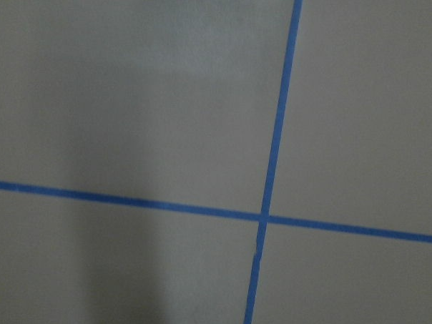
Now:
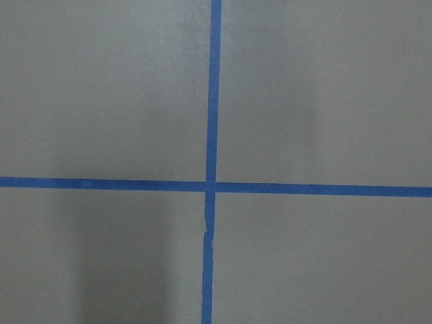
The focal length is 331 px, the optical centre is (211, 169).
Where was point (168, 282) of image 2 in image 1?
[220, 291]
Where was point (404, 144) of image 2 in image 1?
[420, 199]
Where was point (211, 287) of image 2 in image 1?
[254, 298]
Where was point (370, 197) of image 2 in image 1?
[387, 239]
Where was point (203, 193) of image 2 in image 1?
[257, 223]
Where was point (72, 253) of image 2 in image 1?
[143, 261]
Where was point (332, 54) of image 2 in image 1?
[375, 120]
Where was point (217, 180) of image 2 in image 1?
[269, 213]
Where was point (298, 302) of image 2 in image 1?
[320, 315]
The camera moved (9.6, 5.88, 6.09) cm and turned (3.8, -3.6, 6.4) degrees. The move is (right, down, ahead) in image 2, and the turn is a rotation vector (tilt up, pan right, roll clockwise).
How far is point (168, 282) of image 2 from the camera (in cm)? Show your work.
Match in image 1: (220, 291)
Lens distortion: small
Without the rotation = (220, 291) rotated by (-3.8, 3.6, -6.4) degrees = (257, 314)
Parallax in x = 257 - 168 = 89 px
Pixels from centre = 257 - 211 = 46 px
Depth = (focal length * move right - pixels from centre * move ahead) / parallax = (331 * 9.6 - 46 * 6.09) / 89 = (3177.6 - 280.14) / 89 = 2897.46 / 89 = 32.6 cm
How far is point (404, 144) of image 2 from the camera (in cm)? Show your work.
Match in image 1: (420, 199)
Lens distortion: small
Without the rotation = (420, 199) rotated by (-3.8, 3.6, -6.4) degrees = (455, 197)
Parallax in y = 197 - 144 = 53 px
Pixels from centre = 197 - 169 = 28 px
Depth = (focal length * move down - pixels from centre * move ahead) / parallax = (331 * 5.88 - 28 * 6.09) / 53 = (1946.28 - 170.52) / 53 = 1775.76 / 53 = 33.5 cm
